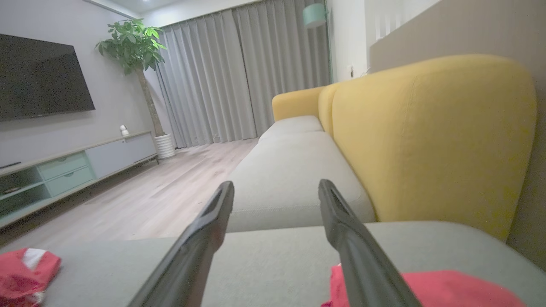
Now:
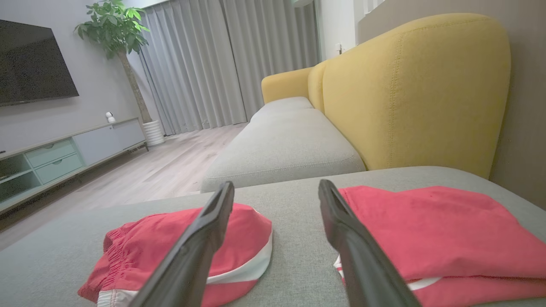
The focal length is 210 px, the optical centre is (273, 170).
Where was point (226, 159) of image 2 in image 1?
hidden
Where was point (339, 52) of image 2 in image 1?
[351, 74]
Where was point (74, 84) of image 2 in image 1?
[91, 98]
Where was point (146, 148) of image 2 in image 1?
[156, 161]
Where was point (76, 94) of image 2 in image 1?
[92, 107]
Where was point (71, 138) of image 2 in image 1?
[84, 151]
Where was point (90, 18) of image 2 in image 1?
[111, 36]
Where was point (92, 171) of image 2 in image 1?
[103, 182]
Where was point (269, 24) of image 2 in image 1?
[282, 44]
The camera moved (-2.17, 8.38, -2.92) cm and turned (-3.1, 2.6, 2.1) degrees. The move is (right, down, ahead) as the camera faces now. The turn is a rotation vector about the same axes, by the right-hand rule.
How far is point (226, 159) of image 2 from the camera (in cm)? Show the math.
Same point in image 1: hidden, so can't triangulate
Depth by eye ≈ 77.8 cm
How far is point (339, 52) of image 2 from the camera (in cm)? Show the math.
Same point in image 1: (351, 74)
Lens distortion: small
With the camera's turn undone = (351, 74) rotated by (3.1, -2.6, -2.1) degrees = (338, 59)
Shift in y = 59 - 52 = 7 px, too small to triangulate
Depth by eye ≈ 210.8 cm
